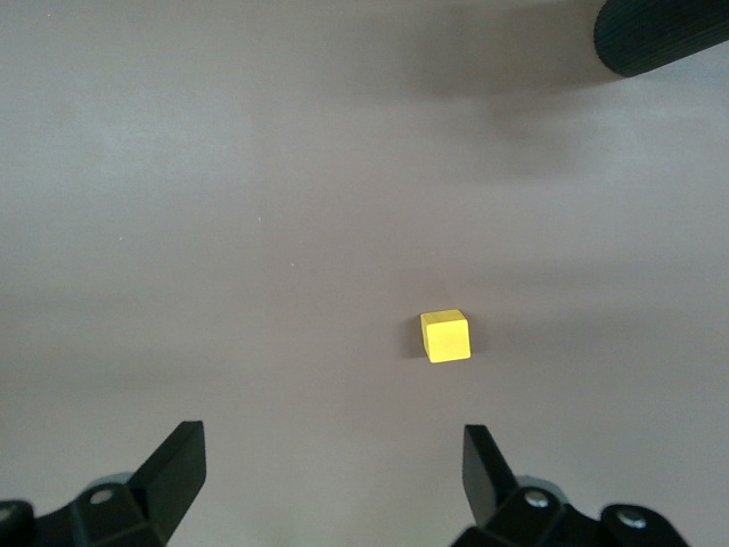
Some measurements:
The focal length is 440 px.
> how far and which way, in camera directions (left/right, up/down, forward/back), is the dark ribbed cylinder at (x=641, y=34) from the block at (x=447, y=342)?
16.7 centimetres to the right, 31.0 centimetres up, 10.8 centimetres back
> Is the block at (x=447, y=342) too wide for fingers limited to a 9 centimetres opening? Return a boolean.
false
